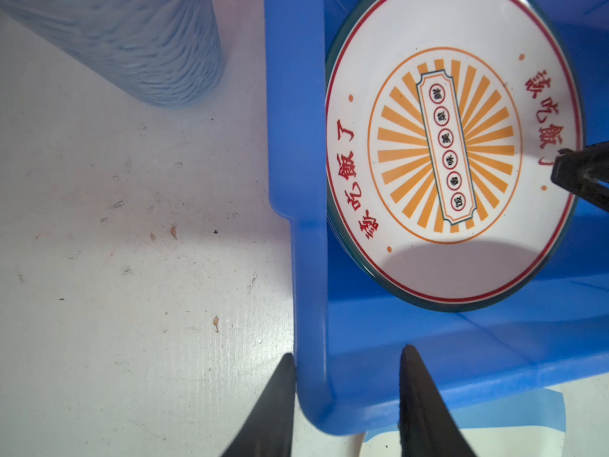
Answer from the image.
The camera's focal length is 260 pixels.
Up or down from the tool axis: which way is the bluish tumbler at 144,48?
For pointing at the bluish tumbler at 144,48, the required vertical shift in the tool frame is up.
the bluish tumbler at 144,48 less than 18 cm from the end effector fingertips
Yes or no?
yes
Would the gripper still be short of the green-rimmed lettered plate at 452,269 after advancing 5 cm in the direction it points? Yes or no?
yes
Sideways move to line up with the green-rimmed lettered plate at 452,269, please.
Seen from the wrist camera, the green-rimmed lettered plate at 452,269 is offset from the fingertips by 9 cm to the right.
